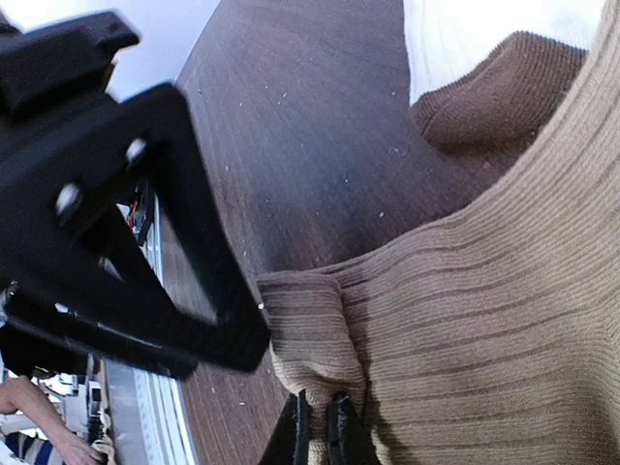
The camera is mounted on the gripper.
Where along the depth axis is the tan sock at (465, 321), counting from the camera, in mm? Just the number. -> 72
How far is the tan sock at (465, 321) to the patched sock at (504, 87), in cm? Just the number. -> 5.8
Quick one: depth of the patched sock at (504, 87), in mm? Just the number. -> 66
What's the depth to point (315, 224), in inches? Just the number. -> 5.1
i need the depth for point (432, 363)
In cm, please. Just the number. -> 7.5
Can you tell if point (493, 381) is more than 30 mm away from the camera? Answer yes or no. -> Yes
